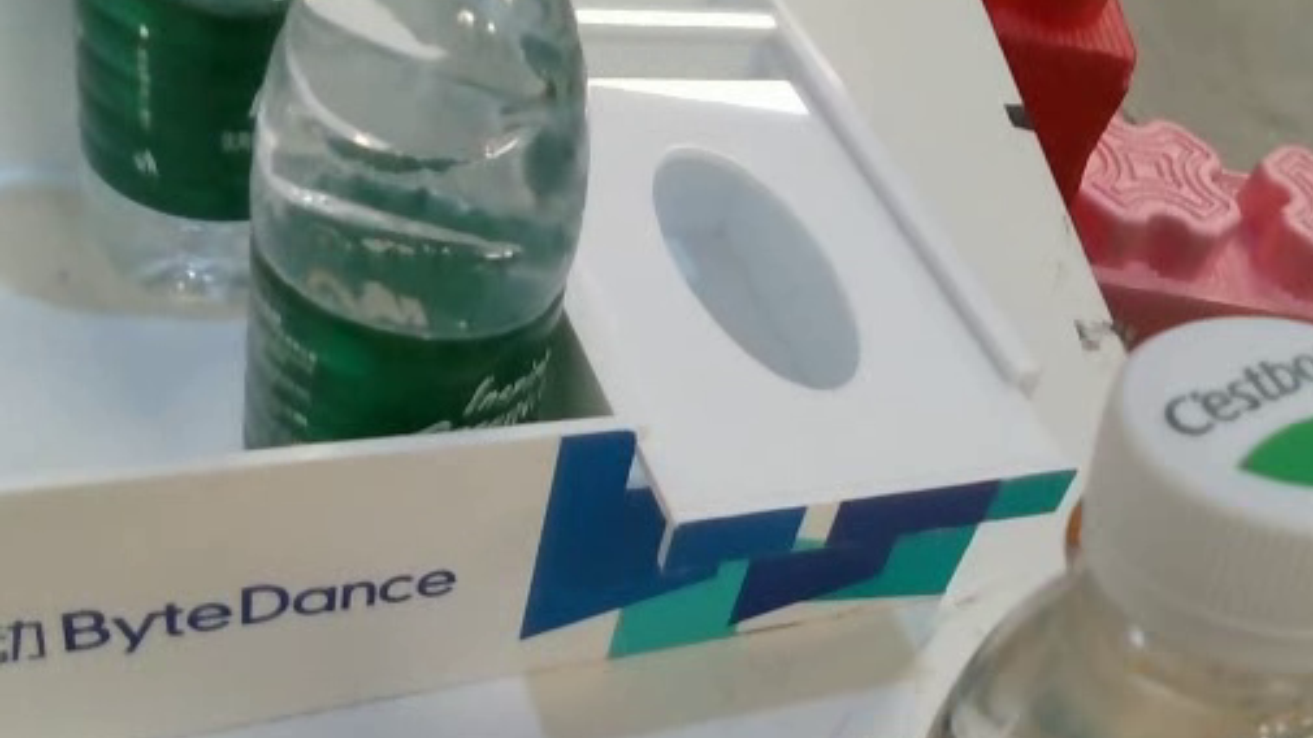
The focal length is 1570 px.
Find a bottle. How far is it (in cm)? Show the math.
Position in the image: (425, 131)
Opposite edges: (256, 180), (583, 192)
Size in pixels = √((583 − 256)² + (192 − 180)²) = 327 px
True size ≈ 5.7 cm
Depth = focal length × true size / size in pixels = 1570 × 5.7 / 327 = 27.4 cm
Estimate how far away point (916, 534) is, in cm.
38.2
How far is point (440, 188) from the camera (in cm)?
27.1
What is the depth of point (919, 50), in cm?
61.4
